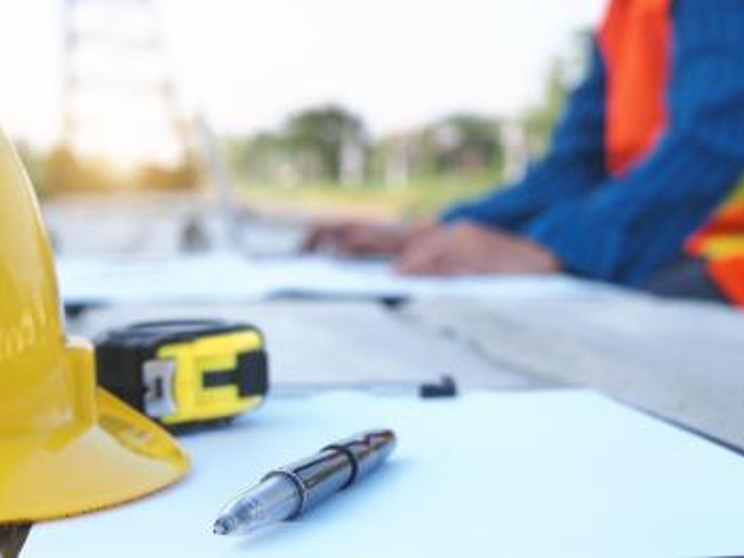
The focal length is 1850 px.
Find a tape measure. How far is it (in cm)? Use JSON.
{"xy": [184, 370], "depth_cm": 85.3}
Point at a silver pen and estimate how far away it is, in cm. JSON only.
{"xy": [305, 482], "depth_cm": 76.5}
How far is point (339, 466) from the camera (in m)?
0.785
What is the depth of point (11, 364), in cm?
79.8
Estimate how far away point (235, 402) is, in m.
0.867
